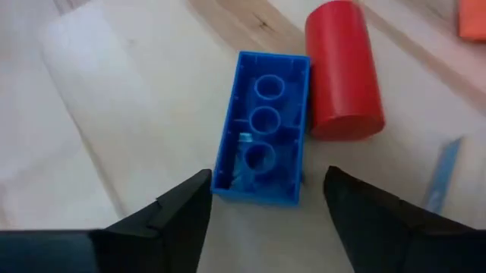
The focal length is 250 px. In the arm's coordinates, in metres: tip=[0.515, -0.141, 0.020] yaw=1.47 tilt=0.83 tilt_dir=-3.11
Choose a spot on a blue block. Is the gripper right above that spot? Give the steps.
Blue block: pixel (264, 130)
Spot straight below the gripper: (268, 181)
Offset right in the picture ≈ 0.001 m
Offset up in the picture ≈ 0.016 m
Picture right, in the arm's axes = (cos(yaw), sin(yaw)) = (cos(1.47), sin(1.47)) = (0.101, 0.995)
Picture up, in the arm's axes = (-sin(yaw), cos(yaw)) = (-0.995, 0.101)
Move = offset right × picture right + offset up × picture up = 0.001 × (0.101, 0.995) + 0.016 × (-0.995, 0.101) = (-0.016, 0.003) m
Target = tip + move = (0.515, -0.141) + (-0.016, 0.003) = (0.499, -0.138) m
Distance to move = √((-0.016)² + 0.003²) = 0.016 m
Lined up (within 0.02 m)? 0.016 < 0.02, so yes
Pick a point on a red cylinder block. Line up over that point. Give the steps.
Red cylinder block: pixel (343, 70)
Spot straight below the gripper: (268, 181)
Offset right in the picture ≈ 0.034 m
Offset up in the picture ≈ 0.038 m
Picture right, in the arm's axes = (cos(yaw), sin(yaw)) = (cos(1.47), sin(1.47)) = (0.101, 0.995)
Picture up, in the arm's axes = (-sin(yaw), cos(yaw)) = (-0.995, 0.101)
Move = offset right × picture right + offset up × picture up = 0.034 × (0.101, 0.995) + 0.038 × (-0.995, 0.101) = (-0.034, 0.038) m
Target = tip + move = (0.515, -0.141) + (-0.034, 0.038) = (0.481, -0.103) m
Distance to move = √((-0.034)² + 0.038²) = 0.051 m
Lined up before moving (within 0.02 m)? 0.051 ≥ 0.02, so no
